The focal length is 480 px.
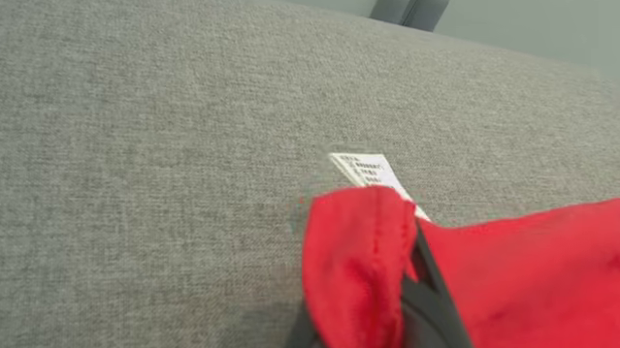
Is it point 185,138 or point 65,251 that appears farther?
point 185,138

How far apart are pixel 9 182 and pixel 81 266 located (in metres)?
0.033

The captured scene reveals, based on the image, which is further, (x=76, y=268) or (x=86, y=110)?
(x=86, y=110)

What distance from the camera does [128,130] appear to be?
0.161m

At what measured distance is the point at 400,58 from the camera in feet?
0.789

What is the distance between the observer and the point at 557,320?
0.162m

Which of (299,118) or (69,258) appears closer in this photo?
(69,258)

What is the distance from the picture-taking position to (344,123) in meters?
0.195

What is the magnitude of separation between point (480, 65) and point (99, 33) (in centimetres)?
19.0

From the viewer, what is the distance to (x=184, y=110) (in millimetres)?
174

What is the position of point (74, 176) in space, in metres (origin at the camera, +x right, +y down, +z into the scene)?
(-0.068, 0.001, 0.145)

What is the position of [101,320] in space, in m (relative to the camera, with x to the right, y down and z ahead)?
(-0.052, 0.037, 0.123)

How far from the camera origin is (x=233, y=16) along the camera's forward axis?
217 mm

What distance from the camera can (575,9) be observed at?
1.970ft

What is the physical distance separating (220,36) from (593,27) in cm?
62.1

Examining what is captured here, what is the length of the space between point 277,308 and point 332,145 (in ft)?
0.232

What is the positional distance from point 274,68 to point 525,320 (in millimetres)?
139

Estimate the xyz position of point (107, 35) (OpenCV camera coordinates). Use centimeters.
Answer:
(-7.4, -5.1, 18.5)

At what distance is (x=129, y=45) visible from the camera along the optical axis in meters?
0.186

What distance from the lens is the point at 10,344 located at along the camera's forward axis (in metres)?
0.114
